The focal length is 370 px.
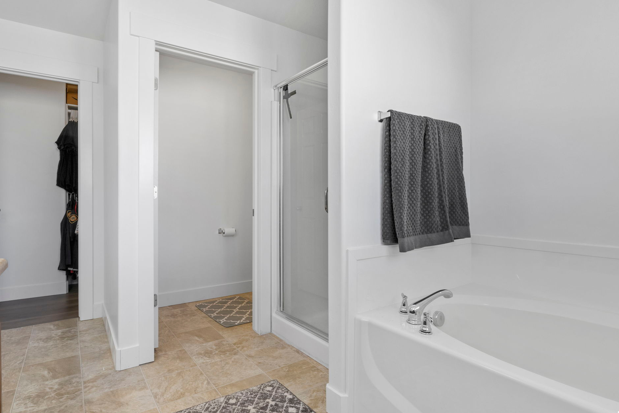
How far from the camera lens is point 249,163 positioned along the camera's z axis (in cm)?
379

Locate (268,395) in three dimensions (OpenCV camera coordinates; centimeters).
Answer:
(-20, 94, 186)

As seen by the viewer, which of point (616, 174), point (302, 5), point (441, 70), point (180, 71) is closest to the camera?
point (616, 174)

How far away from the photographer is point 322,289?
7.56 feet

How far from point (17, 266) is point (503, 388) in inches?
162

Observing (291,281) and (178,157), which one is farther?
(178,157)

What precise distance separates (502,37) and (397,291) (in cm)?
157

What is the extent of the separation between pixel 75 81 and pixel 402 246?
9.31 feet

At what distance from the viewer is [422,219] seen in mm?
1848

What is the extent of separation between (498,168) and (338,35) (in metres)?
1.22

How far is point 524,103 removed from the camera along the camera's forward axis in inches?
81.0

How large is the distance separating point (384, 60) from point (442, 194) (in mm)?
739

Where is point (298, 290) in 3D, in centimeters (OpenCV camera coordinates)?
(-8, 57, 253)

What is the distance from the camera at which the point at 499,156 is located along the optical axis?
217cm

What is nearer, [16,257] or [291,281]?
[291,281]

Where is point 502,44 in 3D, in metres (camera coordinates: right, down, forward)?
(1.10, -0.93, 2.14)

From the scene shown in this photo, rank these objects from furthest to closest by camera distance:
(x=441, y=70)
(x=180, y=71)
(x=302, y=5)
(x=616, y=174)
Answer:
(x=180, y=71) → (x=302, y=5) → (x=441, y=70) → (x=616, y=174)

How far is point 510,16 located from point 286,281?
2.13m

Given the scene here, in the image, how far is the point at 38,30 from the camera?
273 cm

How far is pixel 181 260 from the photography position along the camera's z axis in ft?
11.2

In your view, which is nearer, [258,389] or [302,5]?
[258,389]

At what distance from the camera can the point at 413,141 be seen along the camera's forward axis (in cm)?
181

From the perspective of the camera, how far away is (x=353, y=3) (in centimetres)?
169
